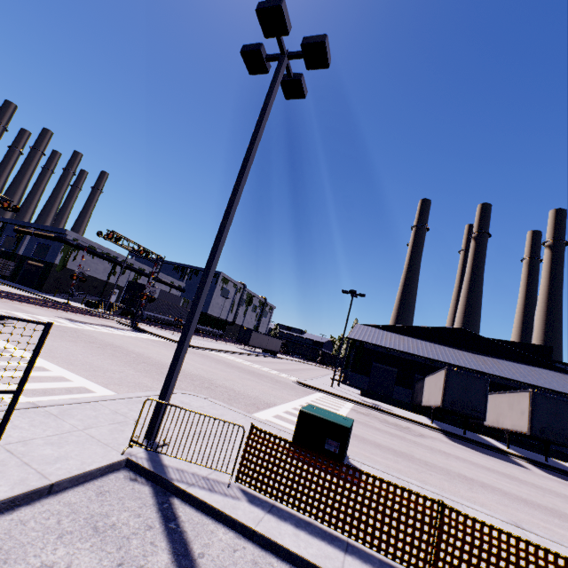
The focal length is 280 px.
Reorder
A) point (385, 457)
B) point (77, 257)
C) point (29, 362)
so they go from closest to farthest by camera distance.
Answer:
point (29, 362)
point (385, 457)
point (77, 257)

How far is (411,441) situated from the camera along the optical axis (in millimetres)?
14555

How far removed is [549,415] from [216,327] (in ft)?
173

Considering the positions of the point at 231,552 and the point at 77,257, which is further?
the point at 77,257

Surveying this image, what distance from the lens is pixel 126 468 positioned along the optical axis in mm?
4855

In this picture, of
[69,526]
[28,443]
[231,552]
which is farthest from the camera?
[28,443]

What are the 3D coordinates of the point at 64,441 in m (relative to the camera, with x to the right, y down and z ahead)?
(-3.74, 2.68, 4.84)

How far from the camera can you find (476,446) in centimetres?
1892

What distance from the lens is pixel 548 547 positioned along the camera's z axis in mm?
6227

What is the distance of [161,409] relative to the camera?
5.69m

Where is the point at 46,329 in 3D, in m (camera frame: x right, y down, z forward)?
(-2.36, 0.45, 2.83)

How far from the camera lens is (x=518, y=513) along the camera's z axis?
28.2ft

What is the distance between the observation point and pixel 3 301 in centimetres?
2241

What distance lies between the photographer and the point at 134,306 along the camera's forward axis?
40.9 metres

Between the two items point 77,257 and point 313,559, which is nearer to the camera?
point 313,559

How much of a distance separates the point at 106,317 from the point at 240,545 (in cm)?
3564

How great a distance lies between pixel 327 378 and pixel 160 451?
115 ft

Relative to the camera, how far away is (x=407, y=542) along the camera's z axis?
13.7 feet

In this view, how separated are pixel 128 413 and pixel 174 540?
13.2 feet

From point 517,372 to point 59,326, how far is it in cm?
3983

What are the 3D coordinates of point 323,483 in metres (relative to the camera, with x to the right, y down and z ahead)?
(0.66, 3.31, 4.71)

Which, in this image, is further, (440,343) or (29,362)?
(440,343)

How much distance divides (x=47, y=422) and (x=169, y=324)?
48.1m
